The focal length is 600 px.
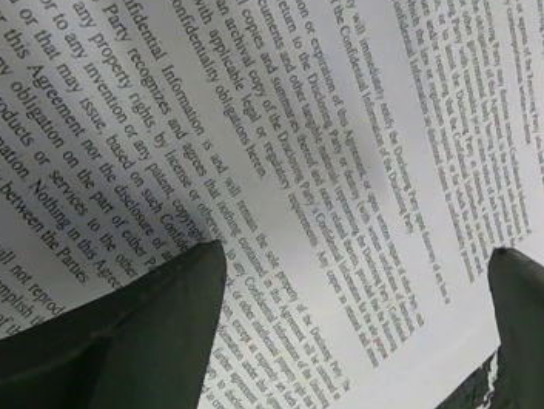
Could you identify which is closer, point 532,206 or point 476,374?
point 532,206

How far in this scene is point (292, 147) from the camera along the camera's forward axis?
155 mm

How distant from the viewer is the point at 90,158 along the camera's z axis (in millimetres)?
132

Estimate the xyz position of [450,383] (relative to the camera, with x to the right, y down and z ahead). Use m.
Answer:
(0.074, 0.074, 0.242)

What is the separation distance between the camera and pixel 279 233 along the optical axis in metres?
0.165

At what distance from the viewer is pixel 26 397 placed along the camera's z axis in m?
0.069

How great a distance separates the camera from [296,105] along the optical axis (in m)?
0.150

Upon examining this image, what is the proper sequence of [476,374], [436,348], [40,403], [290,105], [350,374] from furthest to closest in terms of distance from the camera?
[476,374]
[436,348]
[350,374]
[290,105]
[40,403]

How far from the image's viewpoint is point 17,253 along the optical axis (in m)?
0.134

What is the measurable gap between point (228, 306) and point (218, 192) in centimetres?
3.5

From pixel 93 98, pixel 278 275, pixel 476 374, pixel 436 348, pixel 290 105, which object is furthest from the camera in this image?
pixel 476 374

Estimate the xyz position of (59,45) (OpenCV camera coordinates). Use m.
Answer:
(-0.040, -0.030, 0.120)

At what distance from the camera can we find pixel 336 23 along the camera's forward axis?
0.478ft

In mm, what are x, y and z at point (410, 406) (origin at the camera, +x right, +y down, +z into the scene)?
(55, 79, 233)

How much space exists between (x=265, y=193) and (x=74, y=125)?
5.0 cm

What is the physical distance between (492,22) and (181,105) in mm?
97

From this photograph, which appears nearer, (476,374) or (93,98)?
(93,98)

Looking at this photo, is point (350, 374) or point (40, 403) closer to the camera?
point (40, 403)

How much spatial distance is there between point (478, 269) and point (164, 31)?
14.6 centimetres

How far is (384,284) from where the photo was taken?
194 millimetres

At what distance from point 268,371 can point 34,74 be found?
0.109 meters

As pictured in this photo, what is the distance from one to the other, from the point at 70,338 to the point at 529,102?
16.2 cm

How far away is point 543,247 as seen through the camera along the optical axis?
0.766ft
